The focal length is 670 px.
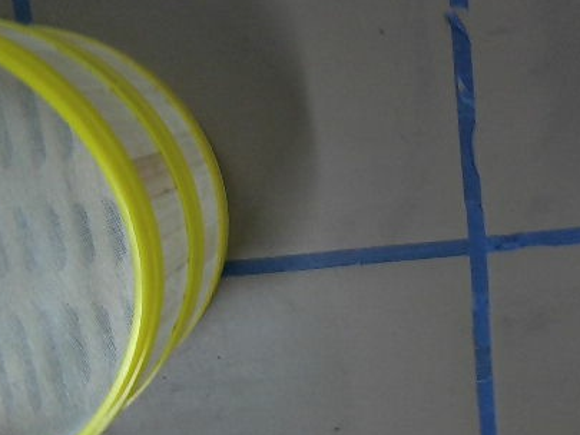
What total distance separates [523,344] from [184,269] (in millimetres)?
207

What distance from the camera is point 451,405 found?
1.313ft

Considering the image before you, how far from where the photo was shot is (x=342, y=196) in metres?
0.39

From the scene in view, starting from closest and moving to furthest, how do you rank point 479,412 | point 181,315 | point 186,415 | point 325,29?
point 181,315
point 325,29
point 479,412
point 186,415

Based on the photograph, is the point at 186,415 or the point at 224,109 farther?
the point at 186,415

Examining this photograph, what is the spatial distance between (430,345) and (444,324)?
0.02 metres

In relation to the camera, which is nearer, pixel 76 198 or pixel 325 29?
pixel 76 198

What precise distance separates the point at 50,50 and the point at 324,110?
14.8 cm

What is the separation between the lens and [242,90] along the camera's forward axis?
38.2 cm

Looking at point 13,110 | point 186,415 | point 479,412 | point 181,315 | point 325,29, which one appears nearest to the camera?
point 13,110

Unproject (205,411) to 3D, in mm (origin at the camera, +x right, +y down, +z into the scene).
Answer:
(-53, 122, 423)

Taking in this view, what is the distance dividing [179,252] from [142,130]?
0.188 feet

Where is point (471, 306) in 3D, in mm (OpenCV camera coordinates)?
(108, 53, 387)

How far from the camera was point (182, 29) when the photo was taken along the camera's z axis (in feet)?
1.25

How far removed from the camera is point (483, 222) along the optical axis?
37.7 cm

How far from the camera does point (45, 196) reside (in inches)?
12.42

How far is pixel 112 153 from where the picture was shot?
0.27 meters

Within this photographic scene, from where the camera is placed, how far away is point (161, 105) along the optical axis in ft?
1.14

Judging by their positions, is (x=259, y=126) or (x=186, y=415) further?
(x=186, y=415)

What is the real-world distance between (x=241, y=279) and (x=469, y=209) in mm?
141

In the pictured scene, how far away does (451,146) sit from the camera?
0.37 metres

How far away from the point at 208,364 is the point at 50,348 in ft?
0.37

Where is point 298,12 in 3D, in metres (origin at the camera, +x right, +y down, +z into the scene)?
(0.005, -0.113, 0.370)
